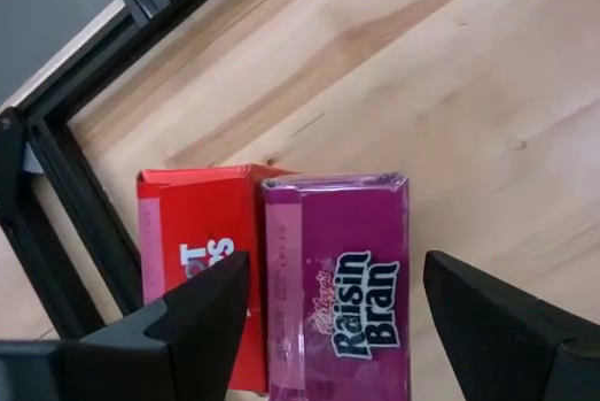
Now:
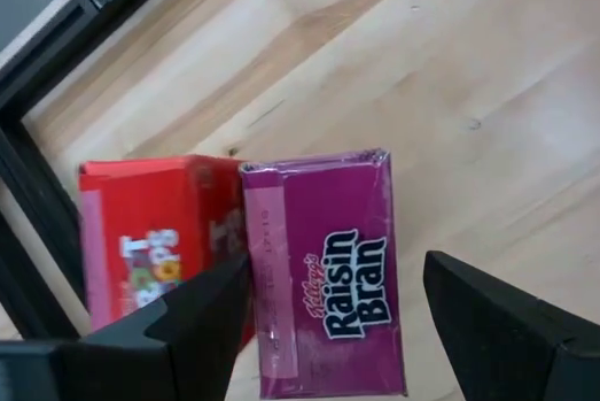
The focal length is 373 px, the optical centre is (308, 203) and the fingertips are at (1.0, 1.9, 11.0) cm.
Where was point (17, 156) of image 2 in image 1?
[62, 157]
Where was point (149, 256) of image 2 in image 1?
[207, 264]
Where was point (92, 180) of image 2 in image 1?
[151, 188]
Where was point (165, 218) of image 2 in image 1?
[223, 228]
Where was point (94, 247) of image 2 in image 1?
[152, 254]
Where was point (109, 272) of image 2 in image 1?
[165, 279]
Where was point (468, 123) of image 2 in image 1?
[513, 143]
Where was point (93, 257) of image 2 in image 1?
[151, 264]
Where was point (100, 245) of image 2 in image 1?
[159, 252]
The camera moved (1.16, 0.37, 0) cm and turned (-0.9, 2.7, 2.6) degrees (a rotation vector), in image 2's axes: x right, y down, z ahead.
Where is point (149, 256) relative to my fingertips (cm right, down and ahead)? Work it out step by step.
Same point in image 1: (207, 264)
Lens distortion: small
With the camera's turn undone = (207, 264) rotated by (0.9, -2.7, -2.6) degrees = (191, 264)
Disparity in x = 191 - 149 = 42 px
Pixels from centre = 191 - 308 = -117 px
Depth = (focal length * move right - pixels from centre * move ahead) / disparity = (373 * 1.16 - (-117) * 0) / 42 = (432.68 - 0) / 42 = 432.68 / 42 = 10.3 cm
Right of the camera = (x - centre x) * depth / focal length = (149 - 308) * 10.3 / 373 = -4.4 cm
Down from the camera = (y - centre y) * depth / focal length = (256 - 203) * 10.3 / 373 = 1.5 cm
From the fingertips = (right, down, depth) - fingertips = (-4.4, 1.5, 10.3) - (1.0, 1.9, 11.0) = (-5.4, -0.4, -0.7) cm
Would closing now pinch that exact spot? no
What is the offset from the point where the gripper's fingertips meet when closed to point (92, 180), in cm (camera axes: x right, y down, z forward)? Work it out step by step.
Same point in image 1: (151, 188)
Lens distortion: small
With the camera's turn undone = (151, 188) rotated by (0.9, -2.7, -2.6) degrees = (129, 189)
Disparity in x = 129 - 92 = 37 px
Pixels from centre = 129 - 308 = -179 px
Depth = (focal length * move right - pixels from centre * move ahead) / disparity = (373 * 1.16 - (-179) * 0) / 37 = (432.68 - 0) / 37 = 432.68 / 37 = 11.7 cm
Right of the camera = (x - centre x) * depth / focal length = (92 - 308) * 11.7 / 373 = -6.8 cm
Down from the camera = (y - centre y) * depth / focal length = (180 - 203) * 11.7 / 373 = -0.7 cm
From the fingertips = (right, down, depth) - fingertips = (-6.8, -0.7, 11.7) - (1.0, 1.9, 11.0) = (-7.8, -2.6, 0.7) cm
Would closing now pinch that exact spot? no
